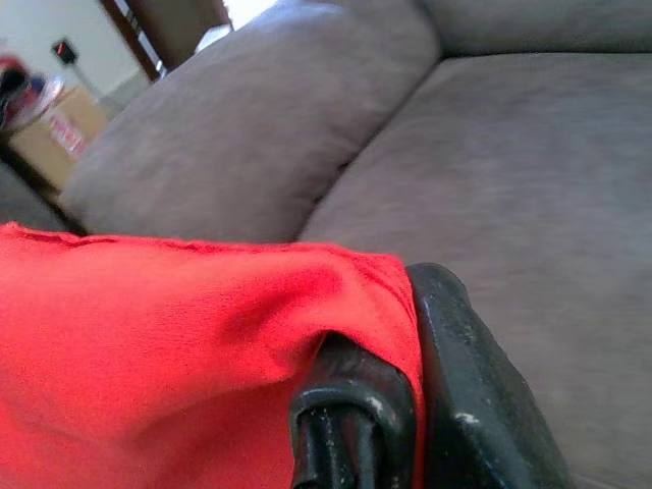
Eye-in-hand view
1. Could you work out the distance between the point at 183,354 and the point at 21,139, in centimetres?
Roughly 116.6 cm.
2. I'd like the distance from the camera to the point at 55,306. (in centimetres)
It's 8.6 cm away.
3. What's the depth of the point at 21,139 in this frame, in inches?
Its depth is about 38.3 in.
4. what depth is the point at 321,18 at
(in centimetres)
It's 54.1 cm away.
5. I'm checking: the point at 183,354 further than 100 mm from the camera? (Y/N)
N
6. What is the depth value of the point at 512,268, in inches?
Roughly 13.7 in from the viewpoint.
